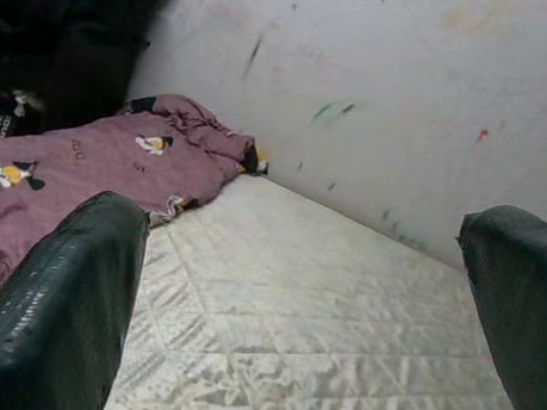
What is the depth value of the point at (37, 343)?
about 0.058 m
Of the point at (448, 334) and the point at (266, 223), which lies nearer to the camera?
the point at (448, 334)
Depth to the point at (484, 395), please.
about 0.858 m
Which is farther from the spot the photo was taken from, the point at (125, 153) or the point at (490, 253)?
the point at (125, 153)
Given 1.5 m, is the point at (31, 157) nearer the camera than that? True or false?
true
